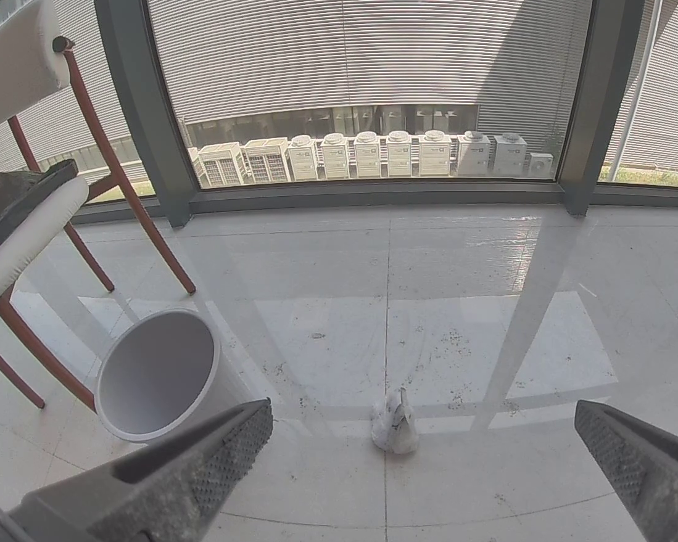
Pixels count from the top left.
Q: How far back from the lens is the spot at pixel (348, 123)?
A: 38.8 inches.
Q: How much distance separates the camera from the spot at pixel (524, 171)?
A: 38.2 inches.
Q: between the spot at pixel (644, 285) and the spot at pixel (342, 507) which is further from camera
A: The spot at pixel (644, 285).
Q: Distance of the spot at pixel (218, 324) from the lens?
A: 32.6 inches.
Q: Can you tell how far the spot at pixel (288, 38) is from the camera?
A: 32.7 inches.
Q: Tell me the distance from the camera to the spot at pixel (351, 41).
A: 31.7 inches.
Q: Based on this photo, what's the distance between the spot at pixel (218, 324) and the spot at pixel (348, 123)?
A: 28.1 inches.
